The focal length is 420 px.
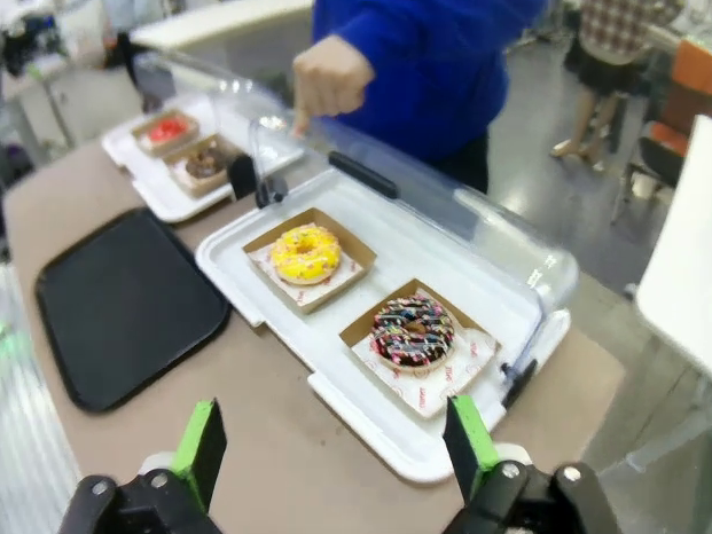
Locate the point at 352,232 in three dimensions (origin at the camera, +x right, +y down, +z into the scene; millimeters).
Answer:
(-5, -53, 620)

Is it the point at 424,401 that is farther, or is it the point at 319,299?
the point at 319,299

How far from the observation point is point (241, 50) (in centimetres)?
145.2

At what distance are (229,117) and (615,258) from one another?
192.5cm

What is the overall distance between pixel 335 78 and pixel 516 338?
373mm

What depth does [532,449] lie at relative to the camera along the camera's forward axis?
1.308 feet

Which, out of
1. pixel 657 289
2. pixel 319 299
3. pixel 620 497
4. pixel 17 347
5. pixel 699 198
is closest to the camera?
pixel 319 299

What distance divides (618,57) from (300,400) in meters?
2.351

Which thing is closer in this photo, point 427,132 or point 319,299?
point 319,299

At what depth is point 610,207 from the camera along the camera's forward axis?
208.2 cm

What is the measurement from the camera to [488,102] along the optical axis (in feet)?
2.407

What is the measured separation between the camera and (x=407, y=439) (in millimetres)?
411

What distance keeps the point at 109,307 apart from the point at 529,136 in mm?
2760

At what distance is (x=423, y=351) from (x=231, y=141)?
0.458 meters

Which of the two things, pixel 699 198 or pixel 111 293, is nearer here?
pixel 111 293

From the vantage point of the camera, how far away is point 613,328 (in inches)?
56.83

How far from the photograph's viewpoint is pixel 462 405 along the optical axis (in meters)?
0.123

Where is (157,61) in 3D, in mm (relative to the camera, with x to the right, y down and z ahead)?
(-420, -437, 733)

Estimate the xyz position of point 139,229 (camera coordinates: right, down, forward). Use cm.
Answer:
(-37.2, -6.5, 64.3)

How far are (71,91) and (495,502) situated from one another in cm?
250.8

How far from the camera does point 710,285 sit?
0.555m

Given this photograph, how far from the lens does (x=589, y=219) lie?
2008 millimetres

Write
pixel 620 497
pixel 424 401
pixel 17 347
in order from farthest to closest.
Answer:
pixel 620 497 > pixel 17 347 > pixel 424 401
